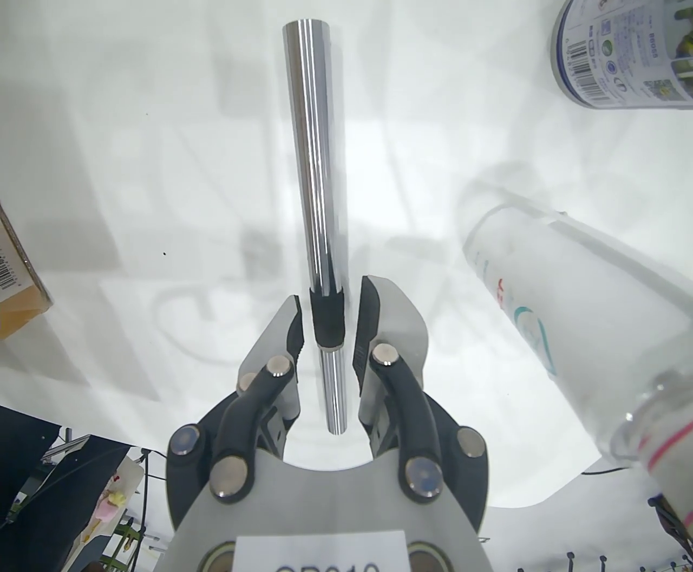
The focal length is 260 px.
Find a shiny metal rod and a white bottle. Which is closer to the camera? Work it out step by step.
Shiny metal rod: at (314, 162), depth ≈ 9.8 cm
White bottle: at (541, 304), depth ≈ 6.8 cm
Depths: 6.8 < 9.8
Answer: white bottle
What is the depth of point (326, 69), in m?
0.086
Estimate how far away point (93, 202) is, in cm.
13.4
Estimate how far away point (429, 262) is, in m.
0.128
